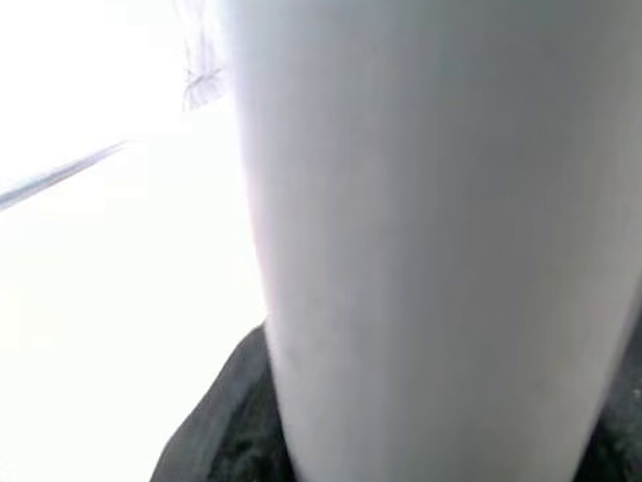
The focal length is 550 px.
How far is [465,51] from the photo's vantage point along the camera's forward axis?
4.2 centimetres

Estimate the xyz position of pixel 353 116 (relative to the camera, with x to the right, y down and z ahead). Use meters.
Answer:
(0.003, -0.011, 0.047)

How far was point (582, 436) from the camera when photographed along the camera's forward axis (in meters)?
0.055

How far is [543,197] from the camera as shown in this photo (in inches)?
1.80

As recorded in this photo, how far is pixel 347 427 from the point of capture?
0.174 feet

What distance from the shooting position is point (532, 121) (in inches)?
1.70

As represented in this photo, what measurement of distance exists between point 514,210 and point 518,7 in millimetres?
16

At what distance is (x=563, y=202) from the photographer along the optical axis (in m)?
0.046

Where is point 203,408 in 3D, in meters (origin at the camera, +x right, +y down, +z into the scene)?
(-0.014, 0.020, 0.066)

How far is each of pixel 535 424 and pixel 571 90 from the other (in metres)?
0.031

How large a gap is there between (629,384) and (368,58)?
0.049m

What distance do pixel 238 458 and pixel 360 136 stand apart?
37 mm

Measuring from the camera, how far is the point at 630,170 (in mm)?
46

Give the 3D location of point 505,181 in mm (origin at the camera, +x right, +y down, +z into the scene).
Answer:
(16, -5, 45)

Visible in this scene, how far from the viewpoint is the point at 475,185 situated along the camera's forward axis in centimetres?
4.6

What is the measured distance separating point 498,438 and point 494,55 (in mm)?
34

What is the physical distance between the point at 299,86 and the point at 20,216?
1.153ft

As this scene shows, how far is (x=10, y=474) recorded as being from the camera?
22.0cm
